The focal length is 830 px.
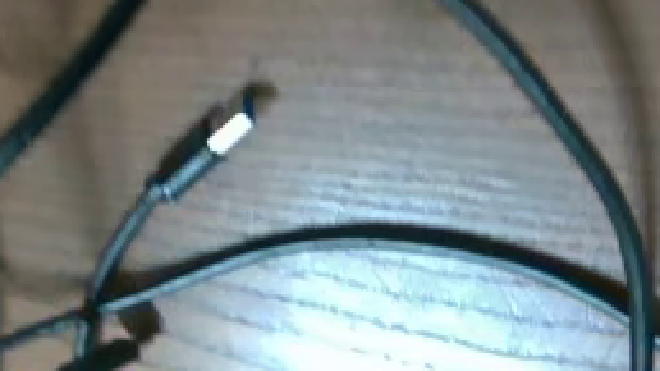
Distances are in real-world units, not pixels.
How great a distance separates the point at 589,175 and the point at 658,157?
14 mm

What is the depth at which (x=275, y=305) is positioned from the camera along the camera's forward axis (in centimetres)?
21.8

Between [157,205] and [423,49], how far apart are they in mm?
82

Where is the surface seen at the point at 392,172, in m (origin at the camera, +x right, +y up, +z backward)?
(0.015, 0.003, -0.202)

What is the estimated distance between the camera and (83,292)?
0.23 m

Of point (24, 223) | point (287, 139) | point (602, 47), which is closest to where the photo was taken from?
point (602, 47)

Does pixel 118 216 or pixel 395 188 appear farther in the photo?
pixel 118 216

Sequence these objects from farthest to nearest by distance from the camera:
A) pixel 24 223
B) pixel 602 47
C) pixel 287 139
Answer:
pixel 24 223 → pixel 287 139 → pixel 602 47

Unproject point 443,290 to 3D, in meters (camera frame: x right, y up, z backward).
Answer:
(0.027, -0.026, -0.205)

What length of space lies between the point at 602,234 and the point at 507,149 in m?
0.03

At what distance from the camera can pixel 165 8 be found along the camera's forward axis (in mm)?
209

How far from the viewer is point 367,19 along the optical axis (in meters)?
0.20

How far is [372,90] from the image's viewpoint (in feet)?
0.65

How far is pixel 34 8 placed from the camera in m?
0.22

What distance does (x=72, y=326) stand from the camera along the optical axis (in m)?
0.24

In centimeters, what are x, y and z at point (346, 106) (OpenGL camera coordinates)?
(0.3, 1.9, -20.2)

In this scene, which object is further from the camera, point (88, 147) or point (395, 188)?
point (88, 147)

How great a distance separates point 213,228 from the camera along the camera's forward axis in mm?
218

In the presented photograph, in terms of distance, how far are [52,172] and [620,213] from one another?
14.7cm

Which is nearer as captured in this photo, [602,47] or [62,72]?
[602,47]

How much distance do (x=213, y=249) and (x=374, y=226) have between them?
4.5cm

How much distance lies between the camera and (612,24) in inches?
7.19

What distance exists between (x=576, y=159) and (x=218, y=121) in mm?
86
